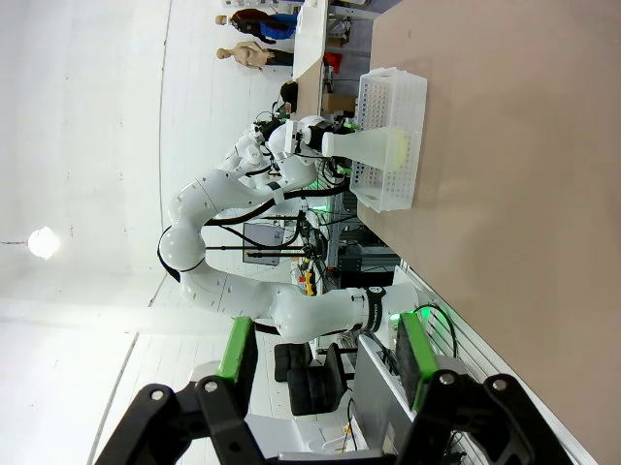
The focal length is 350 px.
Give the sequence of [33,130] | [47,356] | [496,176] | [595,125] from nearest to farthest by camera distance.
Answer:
1. [595,125]
2. [496,176]
3. [47,356]
4. [33,130]

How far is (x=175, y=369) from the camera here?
3.147 m

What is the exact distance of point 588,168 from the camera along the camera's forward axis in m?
0.284

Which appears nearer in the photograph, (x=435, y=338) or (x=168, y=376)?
(x=435, y=338)

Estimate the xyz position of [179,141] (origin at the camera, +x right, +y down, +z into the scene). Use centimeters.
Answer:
(-163.2, -118.7, 400.1)

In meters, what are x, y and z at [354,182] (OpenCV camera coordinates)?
(0.102, -0.138, 0.854)

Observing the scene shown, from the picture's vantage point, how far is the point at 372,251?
7.239 ft

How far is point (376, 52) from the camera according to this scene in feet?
2.795

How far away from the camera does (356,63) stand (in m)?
3.360

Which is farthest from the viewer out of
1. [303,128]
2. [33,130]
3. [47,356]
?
[33,130]

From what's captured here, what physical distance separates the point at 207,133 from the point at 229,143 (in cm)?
31.1

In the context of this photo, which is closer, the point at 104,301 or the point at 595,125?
the point at 595,125

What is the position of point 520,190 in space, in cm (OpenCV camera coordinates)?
(26.6, -6.2, 39.5)

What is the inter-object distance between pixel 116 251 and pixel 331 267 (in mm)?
3453

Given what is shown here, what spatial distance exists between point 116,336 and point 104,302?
0.729 metres

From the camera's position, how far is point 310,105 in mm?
1713

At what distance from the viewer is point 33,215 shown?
12.149ft

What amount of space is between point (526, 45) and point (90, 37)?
4.741 meters

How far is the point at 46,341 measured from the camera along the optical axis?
3.011 meters

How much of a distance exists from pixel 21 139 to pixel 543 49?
522.0cm

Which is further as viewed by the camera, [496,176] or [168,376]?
[168,376]

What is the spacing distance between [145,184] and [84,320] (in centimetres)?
184.4

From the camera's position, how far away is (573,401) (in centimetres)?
28.1
